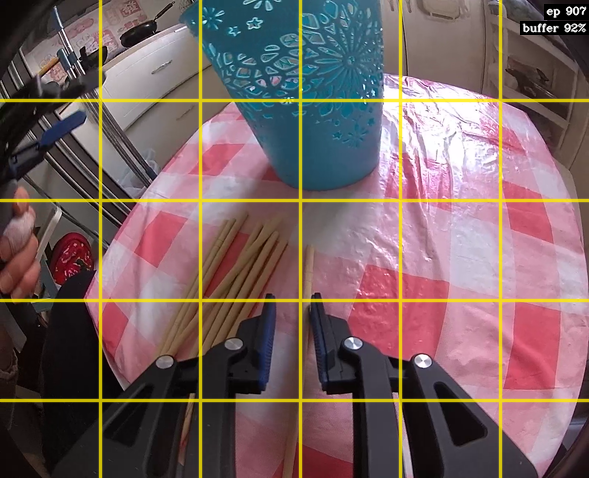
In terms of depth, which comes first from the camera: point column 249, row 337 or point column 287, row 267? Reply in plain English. Point column 249, row 337, I think.
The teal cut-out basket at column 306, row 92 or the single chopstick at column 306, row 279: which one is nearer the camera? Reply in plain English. The teal cut-out basket is closer.
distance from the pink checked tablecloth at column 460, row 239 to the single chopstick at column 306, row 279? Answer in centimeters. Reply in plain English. roughly 10.8 cm
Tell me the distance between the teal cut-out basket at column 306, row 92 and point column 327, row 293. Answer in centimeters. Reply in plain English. It's about 11.4 cm.
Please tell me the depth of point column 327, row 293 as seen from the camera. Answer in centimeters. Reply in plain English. I'd estimate 13.1 cm.
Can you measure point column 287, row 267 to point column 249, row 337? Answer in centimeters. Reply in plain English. The distance is about 6.7 cm.
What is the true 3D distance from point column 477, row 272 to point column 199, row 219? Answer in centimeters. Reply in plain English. Approximately 22.4 cm.
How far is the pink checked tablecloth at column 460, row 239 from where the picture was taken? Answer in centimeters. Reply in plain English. The depth is 12.2 cm.
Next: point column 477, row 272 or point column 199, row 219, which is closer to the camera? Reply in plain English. Point column 477, row 272, it seems.
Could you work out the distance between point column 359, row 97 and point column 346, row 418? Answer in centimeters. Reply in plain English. About 17.6 cm apart.
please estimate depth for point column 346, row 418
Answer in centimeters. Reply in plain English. Point column 346, row 418 sits about 8.9 cm away.
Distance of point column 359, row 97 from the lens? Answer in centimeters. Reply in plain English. It's about 10.7 cm away.
